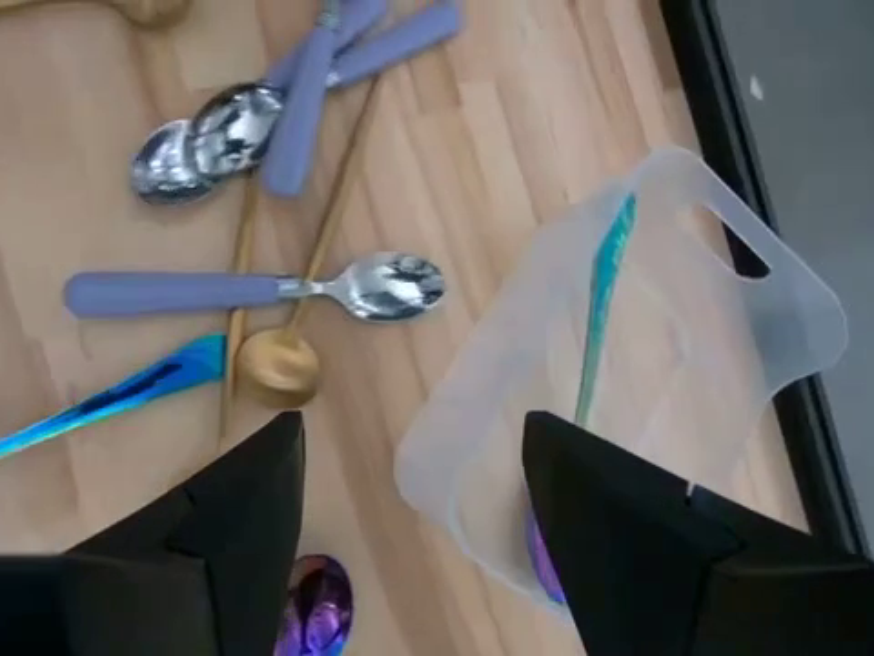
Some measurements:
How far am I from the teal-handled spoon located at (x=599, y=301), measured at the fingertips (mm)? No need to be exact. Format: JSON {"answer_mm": 254}
